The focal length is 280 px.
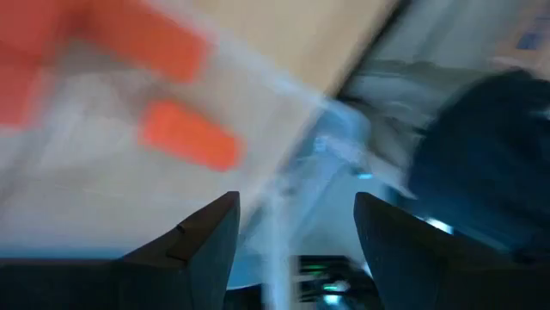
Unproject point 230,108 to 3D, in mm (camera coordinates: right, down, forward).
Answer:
(-35, -36, 209)

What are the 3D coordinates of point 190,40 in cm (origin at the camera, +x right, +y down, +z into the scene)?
(-5.3, -7.1, 16.9)

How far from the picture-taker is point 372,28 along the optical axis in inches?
9.59

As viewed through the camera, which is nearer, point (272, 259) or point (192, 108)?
point (192, 108)

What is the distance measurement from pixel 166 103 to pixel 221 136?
0.161 feet

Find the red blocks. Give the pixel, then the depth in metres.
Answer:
(190, 136), 0.202 metres

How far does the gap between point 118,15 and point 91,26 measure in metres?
0.01

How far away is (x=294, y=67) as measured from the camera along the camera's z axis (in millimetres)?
221

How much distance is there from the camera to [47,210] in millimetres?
174

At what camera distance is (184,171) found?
0.22m

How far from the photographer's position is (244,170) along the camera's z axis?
0.817ft

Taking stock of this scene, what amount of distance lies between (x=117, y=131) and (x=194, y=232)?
0.13 metres

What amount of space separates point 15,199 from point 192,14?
150 millimetres

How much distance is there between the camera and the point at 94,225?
0.20m

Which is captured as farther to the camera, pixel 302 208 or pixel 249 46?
pixel 302 208

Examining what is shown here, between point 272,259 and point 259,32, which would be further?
point 272,259

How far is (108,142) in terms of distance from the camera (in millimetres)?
173

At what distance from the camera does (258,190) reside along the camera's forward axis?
0.897 feet
